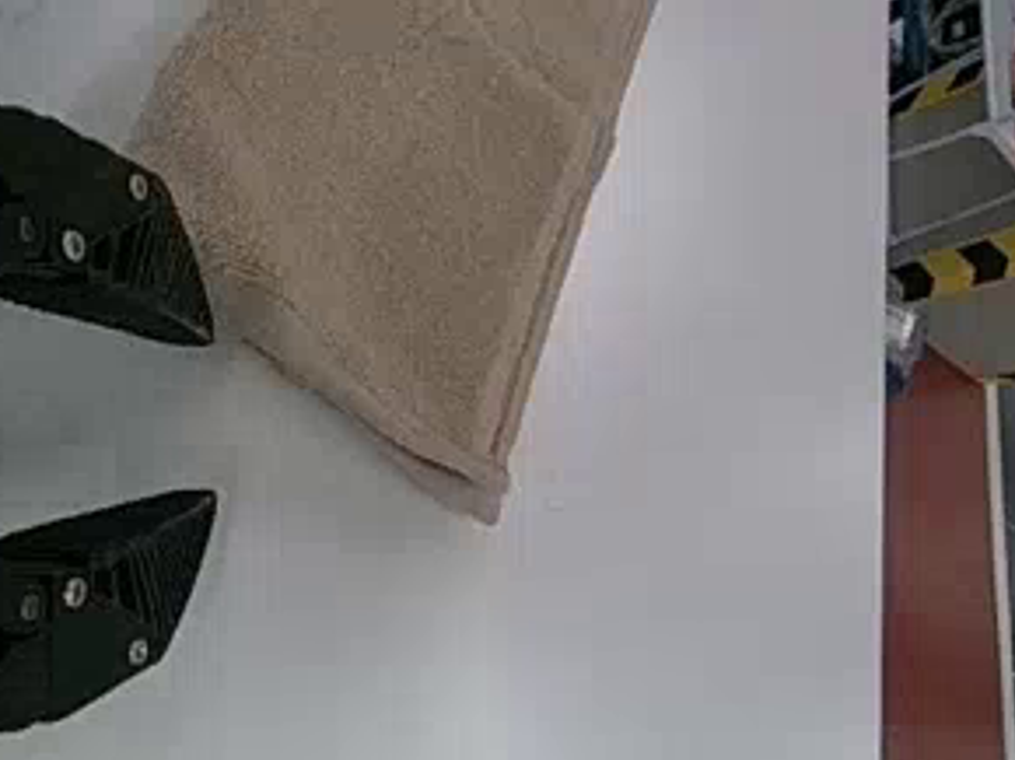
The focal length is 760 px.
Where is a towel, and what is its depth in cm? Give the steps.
Location: (376, 131)
Endpoints: (137, 127), (569, 259)
Size in pixels = sqrt((569 - 137)^2 + (259 - 127)^2) = 452 px
Real size: about 17.5 cm
Depth = focal length * real size / size in pixels = 760 * 17.5 / 452 = 29.4 cm
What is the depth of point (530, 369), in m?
0.31
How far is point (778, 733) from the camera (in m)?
0.37
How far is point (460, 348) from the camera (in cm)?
29.1
